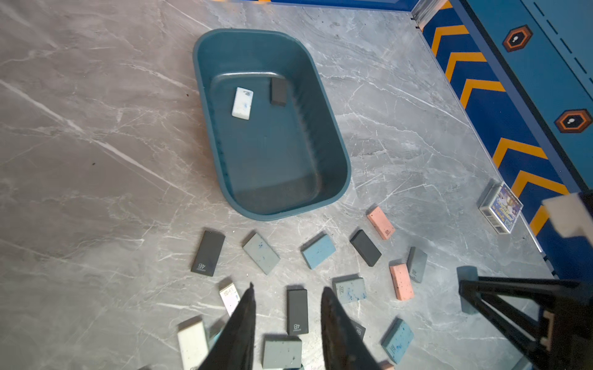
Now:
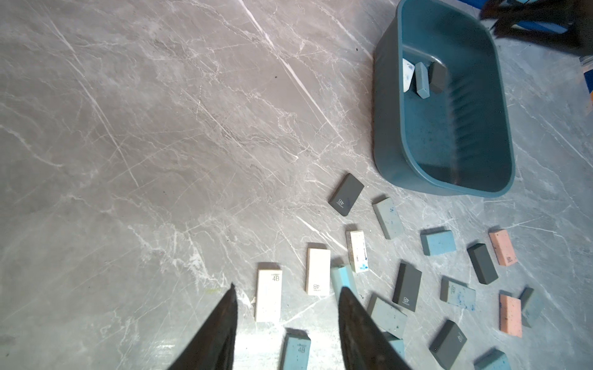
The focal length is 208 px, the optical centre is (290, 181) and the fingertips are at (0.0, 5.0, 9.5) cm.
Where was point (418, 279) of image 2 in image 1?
[305, 298]
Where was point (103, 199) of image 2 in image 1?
out of view
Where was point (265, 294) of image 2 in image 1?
out of view
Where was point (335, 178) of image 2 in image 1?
[195, 240]
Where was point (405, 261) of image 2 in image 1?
[291, 286]
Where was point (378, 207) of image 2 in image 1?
[246, 249]
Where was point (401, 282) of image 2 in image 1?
[289, 310]
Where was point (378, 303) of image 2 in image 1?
[268, 346]
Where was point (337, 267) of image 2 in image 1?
[215, 334]
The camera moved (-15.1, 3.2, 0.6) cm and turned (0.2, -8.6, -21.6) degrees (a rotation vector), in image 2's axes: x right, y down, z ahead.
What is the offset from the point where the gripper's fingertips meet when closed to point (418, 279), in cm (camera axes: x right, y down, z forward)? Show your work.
Match in image 1: (305, 298)
Lens distortion: small
With the camera's turn undone = (305, 298) rotated by (-0.2, 8.6, 21.6) degrees = (291, 303)
Parallax in x = 291 − 418 = -127 px
Pixels from centre = 291 − 290 = 1 px
Depth = (focal length × move right − pixels from centre × move ahead) / parallax = (208 × (-15.1) − 1 × 0.6) / (-127) = (-3140.8 − 0.6) / (-127) = -3141.4 / (-127) = 24.7 cm
Right of the camera ≈ 15.3 cm
Down from the camera ≈ 10.9 cm
From the fingertips = (right, down, depth) − fingertips = (15.3, 10.9, 24.7) − (0.0, 5.0, 9.5) = (15.3, 5.9, 15.2) cm
Between the fingers? no
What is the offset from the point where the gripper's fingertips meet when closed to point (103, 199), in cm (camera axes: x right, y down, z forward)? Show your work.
Match in image 1: out of view, so can't triangulate
Depth by eye ≈ 19.5 cm
Right of the camera = (x − centre x) × depth / focal length = (103 − 290) × 19.5 / 208 = -17.5 cm
Down from the camera = (y − centre y) × depth / focal length = (199 − 181) × 19.5 / 208 = 1.7 cm
From the fingertips = (right, down, depth) − fingertips = (-17.5, 1.7, 19.5) − (0.0, 5.0, 9.5) = (-17.5, -3.3, 10.0) cm
Between the fingers? no
